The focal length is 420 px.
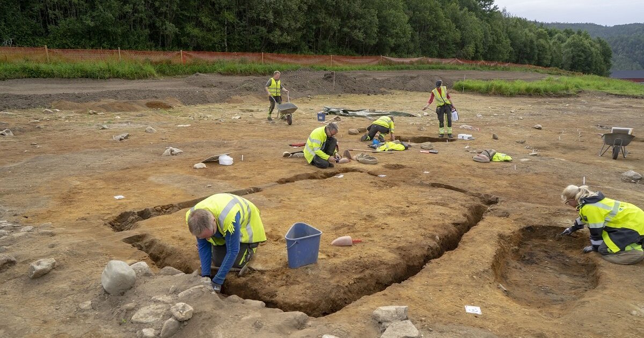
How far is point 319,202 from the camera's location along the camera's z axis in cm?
634

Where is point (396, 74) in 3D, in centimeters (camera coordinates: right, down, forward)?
(538, -677, 3048)

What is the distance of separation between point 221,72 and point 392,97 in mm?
9404

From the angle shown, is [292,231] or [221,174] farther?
[221,174]

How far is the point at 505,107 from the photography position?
2027cm

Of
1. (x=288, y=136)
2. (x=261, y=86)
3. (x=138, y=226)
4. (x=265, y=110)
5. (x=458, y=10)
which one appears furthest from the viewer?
(x=458, y=10)

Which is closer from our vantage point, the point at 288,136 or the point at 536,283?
the point at 536,283

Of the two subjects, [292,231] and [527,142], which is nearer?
[292,231]

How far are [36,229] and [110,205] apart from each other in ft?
3.40

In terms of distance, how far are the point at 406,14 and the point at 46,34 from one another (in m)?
36.5

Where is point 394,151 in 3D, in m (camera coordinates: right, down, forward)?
(1.75, -0.43, 10.21)

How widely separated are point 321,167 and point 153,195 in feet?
10.5

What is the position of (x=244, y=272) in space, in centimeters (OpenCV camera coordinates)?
(-78, 104, 427)

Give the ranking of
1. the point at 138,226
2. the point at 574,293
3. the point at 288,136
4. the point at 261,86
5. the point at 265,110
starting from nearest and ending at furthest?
1. the point at 574,293
2. the point at 138,226
3. the point at 288,136
4. the point at 265,110
5. the point at 261,86

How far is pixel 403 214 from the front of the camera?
5.93 meters

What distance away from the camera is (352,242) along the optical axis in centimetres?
496

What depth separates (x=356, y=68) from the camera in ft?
103

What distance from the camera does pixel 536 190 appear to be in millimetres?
7242

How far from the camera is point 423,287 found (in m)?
4.12

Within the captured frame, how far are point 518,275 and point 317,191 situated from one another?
3.22 metres

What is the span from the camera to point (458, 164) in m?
8.98

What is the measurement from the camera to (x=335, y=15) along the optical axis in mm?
36844

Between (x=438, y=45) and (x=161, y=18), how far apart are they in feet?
114
